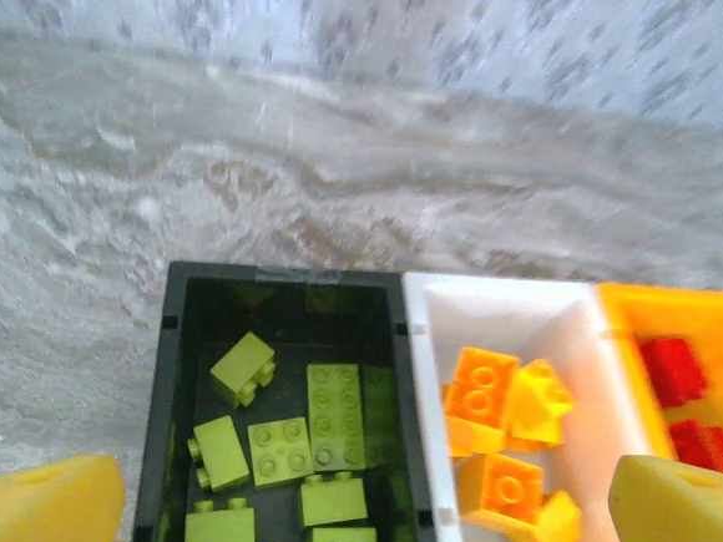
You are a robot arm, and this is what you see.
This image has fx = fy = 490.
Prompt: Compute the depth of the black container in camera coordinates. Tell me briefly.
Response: It's about 28.3 cm away.

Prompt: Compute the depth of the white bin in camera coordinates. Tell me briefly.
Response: It's about 29.9 cm away.

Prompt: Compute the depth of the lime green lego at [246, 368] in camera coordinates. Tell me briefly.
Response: It's about 26.9 cm away.

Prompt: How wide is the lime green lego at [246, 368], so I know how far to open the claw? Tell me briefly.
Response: I'd estimate 3.8 cm.

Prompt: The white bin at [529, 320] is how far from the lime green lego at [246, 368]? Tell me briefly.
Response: They're about 17.1 cm apart.

